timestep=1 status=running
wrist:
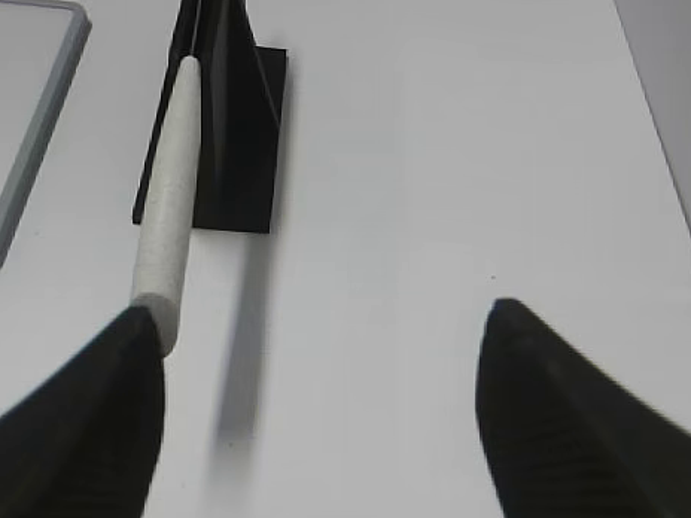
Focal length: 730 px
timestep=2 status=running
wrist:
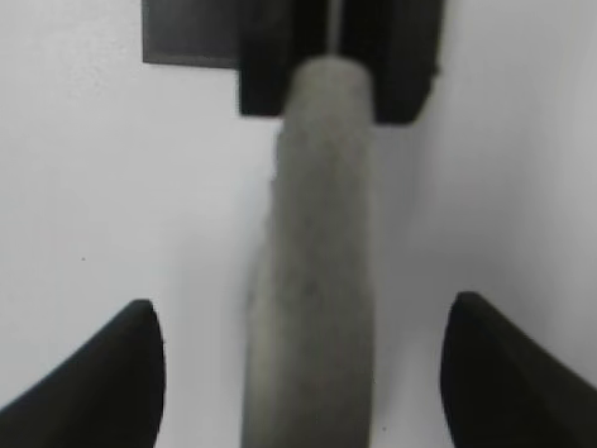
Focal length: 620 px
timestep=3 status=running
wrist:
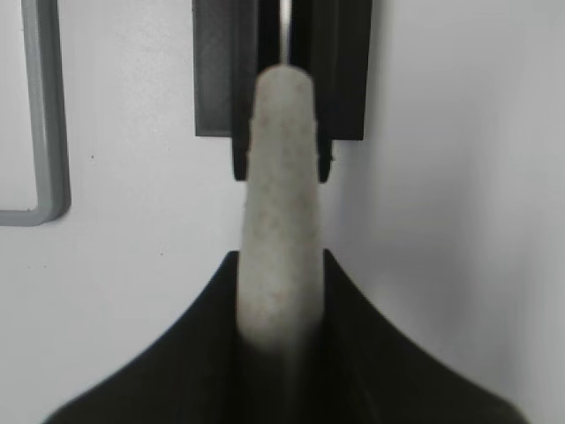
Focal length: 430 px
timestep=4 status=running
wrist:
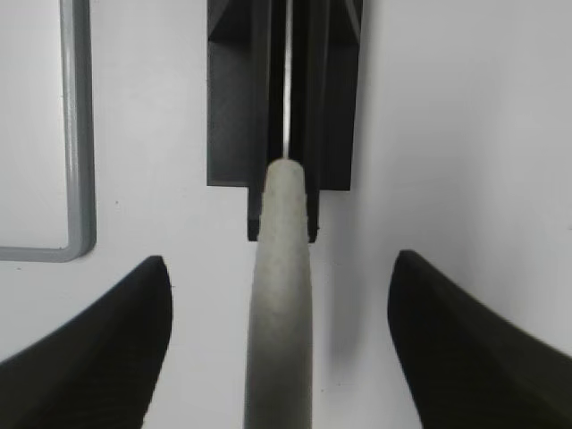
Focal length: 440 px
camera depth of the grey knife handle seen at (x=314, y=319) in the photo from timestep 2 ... 6.2 centimeters
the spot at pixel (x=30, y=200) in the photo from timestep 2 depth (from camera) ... 18.2 centimeters
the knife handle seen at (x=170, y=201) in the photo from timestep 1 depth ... 27.1 centimeters
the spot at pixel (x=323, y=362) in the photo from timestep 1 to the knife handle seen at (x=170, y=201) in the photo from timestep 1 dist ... 13.9 centimeters
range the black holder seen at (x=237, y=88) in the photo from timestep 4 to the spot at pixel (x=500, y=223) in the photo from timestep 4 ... 16.2 centimeters
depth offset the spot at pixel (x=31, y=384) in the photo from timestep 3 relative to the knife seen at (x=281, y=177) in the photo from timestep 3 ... 14.3 centimeters
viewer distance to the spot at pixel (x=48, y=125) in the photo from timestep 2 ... 17.6 centimeters
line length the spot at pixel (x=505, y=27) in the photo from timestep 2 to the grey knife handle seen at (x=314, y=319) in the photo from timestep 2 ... 14.3 centimeters
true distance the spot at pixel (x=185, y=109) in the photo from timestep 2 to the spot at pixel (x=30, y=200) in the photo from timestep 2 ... 5.2 centimeters
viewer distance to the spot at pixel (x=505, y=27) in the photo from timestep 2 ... 17.5 centimeters
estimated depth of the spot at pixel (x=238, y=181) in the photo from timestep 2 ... 18.4 centimeters
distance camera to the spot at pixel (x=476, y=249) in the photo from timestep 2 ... 19.5 centimeters
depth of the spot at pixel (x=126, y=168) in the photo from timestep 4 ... 23.5 centimeters
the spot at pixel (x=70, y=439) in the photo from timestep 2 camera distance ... 7.7 centimeters
